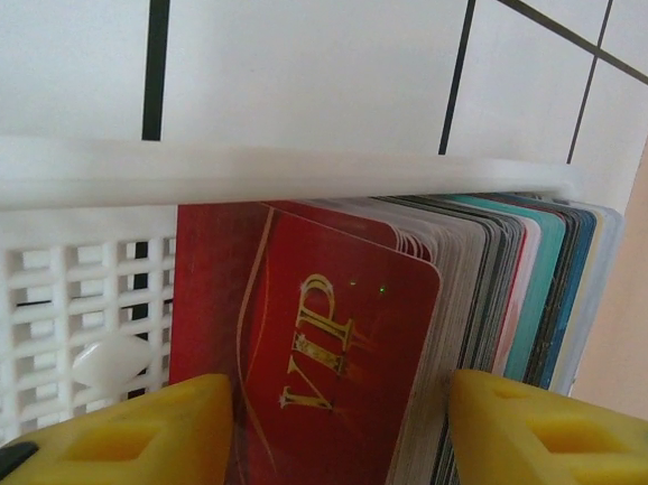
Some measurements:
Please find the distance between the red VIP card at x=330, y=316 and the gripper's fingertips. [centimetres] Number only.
2
